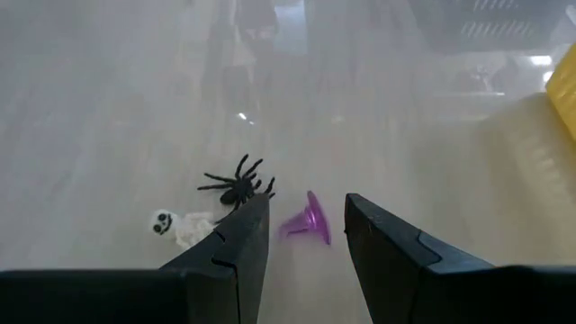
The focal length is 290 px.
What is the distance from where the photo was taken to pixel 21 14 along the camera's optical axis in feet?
0.639

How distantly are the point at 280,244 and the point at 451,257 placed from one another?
7.7 cm

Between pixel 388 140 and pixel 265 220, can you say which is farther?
pixel 388 140

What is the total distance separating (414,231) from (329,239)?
0.057 metres

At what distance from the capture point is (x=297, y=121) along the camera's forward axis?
15.8 centimetres

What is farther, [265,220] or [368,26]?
[368,26]

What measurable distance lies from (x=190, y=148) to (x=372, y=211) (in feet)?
0.323

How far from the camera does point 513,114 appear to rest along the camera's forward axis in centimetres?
16.3

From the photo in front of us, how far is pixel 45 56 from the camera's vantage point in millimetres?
178

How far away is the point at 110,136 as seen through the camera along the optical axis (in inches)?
5.96

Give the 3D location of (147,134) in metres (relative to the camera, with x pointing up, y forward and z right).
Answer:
(0.014, 0.152, -0.073)

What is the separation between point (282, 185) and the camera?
0.140 m

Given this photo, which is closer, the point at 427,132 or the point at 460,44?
the point at 427,132

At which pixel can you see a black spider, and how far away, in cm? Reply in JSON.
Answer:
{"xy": [236, 185], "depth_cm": 13.8}

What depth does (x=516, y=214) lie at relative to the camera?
5.35 inches

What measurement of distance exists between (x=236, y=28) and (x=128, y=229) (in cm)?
13.9

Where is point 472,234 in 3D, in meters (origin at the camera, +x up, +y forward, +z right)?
(-0.033, 0.131, 0.084)

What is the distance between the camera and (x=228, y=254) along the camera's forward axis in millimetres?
64
